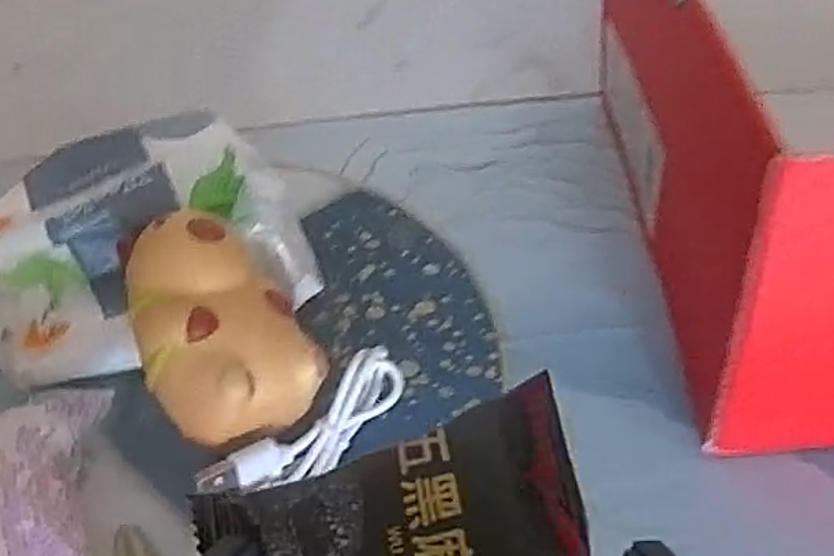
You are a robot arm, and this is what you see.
- Which thirds line could the yellow plush toy at 231,365 reach without crossing the centre of the frame: left or right?
Options: left | right
- left
- Measuring sideways from the yellow plush toy at 231,365, which edge of the frame, right or left, could a ruler reach in the shortest distance?
Options: left | right
- left
